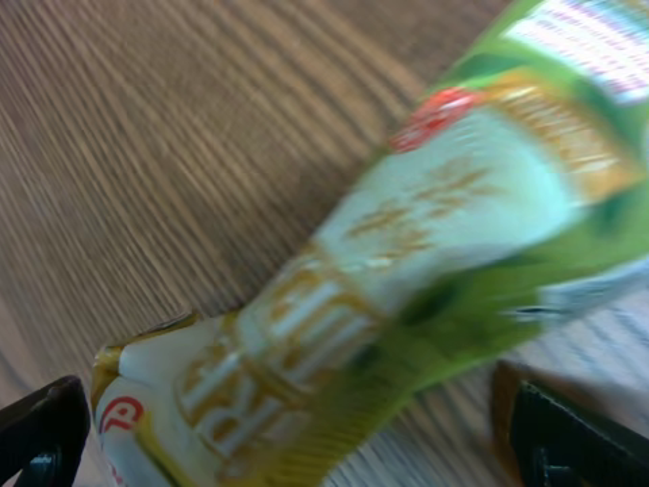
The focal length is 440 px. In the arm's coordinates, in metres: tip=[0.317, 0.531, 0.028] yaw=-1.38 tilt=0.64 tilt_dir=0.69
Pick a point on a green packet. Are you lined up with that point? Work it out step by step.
Green packet: at (541, 194)
Going straight down, the gripper lands at: (295, 402)
Gap right in the image: about 0.046 m
Gap up in the image: about 0.038 m
Image right, in the arm's axes = (cos(yaw), sin(yaw)) = (cos(-1.38), sin(-1.38)) = (0.190, -0.982)
Image up, in the arm's axes = (-sin(yaw), cos(yaw)) = (0.982, 0.190)
Move = gap right * image right + gap up * image up = 0.046 * (0.190, -0.982) + 0.038 * (0.982, 0.190) = (0.046, -0.038) m
Target = tip + move = (0.317, 0.531) + (0.046, -0.038) = (0.363, 0.493) m
Distance to move = sqrt(0.046^2 + (-0.038)^2) = 0.060 m
Lined up (within 0.02 m)? 0.060 >= 0.02, so no
